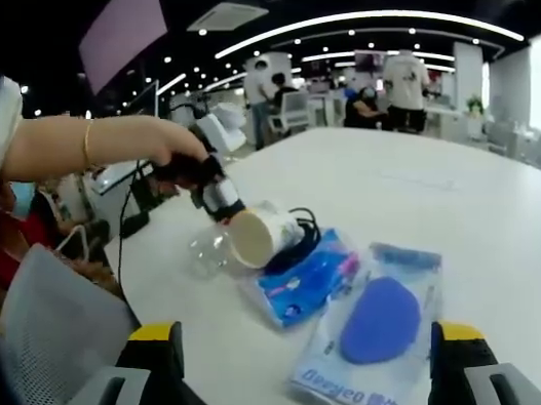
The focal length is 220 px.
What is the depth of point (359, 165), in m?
0.587
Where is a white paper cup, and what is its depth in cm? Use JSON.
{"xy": [264, 229], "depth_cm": 25.4}
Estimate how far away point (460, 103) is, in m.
3.424
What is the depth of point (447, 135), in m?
2.280
